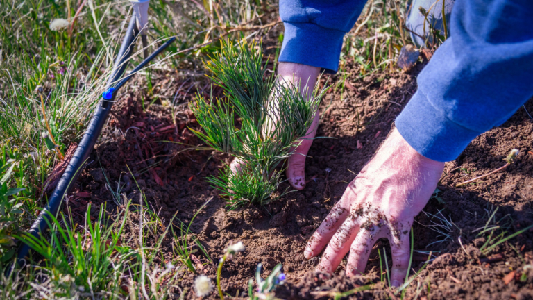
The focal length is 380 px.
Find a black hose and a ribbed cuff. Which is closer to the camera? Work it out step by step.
Black hose: at (89, 135), depth ≈ 56.8 cm
Ribbed cuff: at (432, 130), depth ≈ 45.2 cm
Comparison: 45.2 < 56.8
Answer: ribbed cuff
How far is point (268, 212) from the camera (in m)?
0.565
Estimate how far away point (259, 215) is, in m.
0.560
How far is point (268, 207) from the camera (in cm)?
57.3
